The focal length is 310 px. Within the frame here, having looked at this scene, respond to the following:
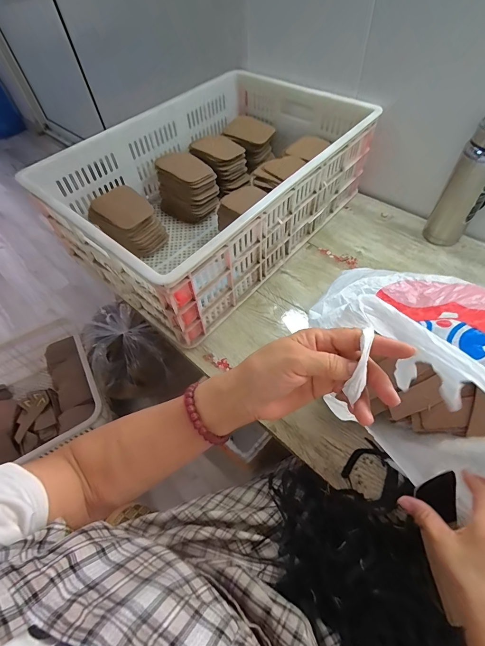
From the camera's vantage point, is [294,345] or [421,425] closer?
[294,345]

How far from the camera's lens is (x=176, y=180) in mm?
705

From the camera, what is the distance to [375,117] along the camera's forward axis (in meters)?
0.631

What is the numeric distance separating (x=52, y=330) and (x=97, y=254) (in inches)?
27.45

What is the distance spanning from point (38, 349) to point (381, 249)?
3.882 ft

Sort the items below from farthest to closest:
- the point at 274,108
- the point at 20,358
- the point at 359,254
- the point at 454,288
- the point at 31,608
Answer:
the point at 20,358 → the point at 274,108 → the point at 359,254 → the point at 454,288 → the point at 31,608

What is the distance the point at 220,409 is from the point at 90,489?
0.150 metres

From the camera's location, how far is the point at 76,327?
1144mm

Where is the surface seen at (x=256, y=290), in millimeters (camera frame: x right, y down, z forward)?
(28, -65, 621)

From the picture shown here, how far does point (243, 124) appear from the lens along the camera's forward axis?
2.793ft

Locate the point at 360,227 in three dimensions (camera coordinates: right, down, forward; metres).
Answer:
(0.274, -0.221, 0.720)

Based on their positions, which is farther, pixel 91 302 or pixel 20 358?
pixel 91 302

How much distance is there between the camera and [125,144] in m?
0.684

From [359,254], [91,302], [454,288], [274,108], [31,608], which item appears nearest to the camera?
[31,608]

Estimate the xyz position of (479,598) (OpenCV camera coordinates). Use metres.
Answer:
(0.193, 0.225, 0.253)

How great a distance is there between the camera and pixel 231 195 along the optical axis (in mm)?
653

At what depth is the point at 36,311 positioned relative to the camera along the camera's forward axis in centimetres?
147.4

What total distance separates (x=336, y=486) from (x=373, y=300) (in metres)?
0.256

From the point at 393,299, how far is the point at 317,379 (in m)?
0.198

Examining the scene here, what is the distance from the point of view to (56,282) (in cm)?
160.5

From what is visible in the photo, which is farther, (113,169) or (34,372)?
(34,372)

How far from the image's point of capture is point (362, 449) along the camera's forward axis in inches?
17.34

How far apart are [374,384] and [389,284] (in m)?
0.222
